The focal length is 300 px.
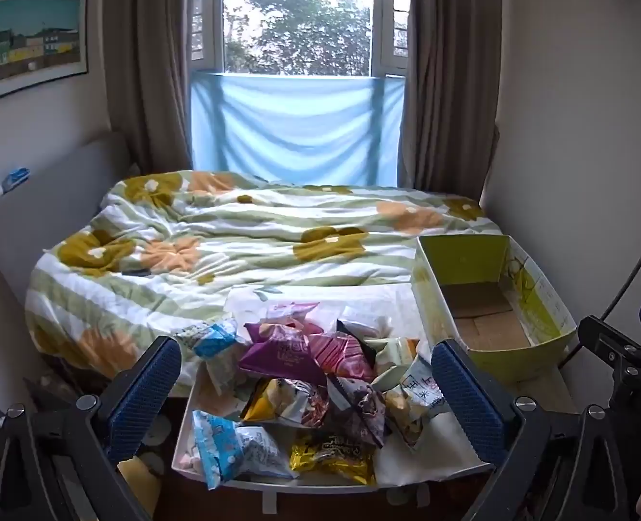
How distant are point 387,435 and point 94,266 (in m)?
1.01

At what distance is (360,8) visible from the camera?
48.16 inches

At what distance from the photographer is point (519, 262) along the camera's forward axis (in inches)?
22.22

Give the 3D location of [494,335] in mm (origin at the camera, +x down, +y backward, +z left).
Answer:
(158, -542, -372)

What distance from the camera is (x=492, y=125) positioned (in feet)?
4.23

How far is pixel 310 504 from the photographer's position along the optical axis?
69.8cm

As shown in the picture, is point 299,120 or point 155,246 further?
point 299,120

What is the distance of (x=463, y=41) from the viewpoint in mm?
1108

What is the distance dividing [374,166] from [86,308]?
1.57m

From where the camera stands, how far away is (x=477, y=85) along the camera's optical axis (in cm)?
121.5

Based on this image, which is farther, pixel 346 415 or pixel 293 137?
pixel 293 137

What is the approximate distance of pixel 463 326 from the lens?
0.57 m

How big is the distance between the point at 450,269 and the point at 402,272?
36.7cm

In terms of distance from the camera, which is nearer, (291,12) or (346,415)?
(346,415)

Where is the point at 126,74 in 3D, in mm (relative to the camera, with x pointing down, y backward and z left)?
(-994, -1098, 1015)

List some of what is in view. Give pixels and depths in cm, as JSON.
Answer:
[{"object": "blue-white bag", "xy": [230, 447], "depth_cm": 31.5}, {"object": "snacks", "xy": [308, 386], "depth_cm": 41.4}, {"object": "pink bag", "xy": [341, 355], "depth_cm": 43.2}, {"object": "yellow bag", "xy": [332, 456], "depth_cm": 31.4}, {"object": "purple bag", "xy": [281, 353], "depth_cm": 44.0}, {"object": "table", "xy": [433, 471], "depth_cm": 32.9}]

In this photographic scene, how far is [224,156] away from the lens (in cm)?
158.3

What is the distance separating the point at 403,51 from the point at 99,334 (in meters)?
1.91
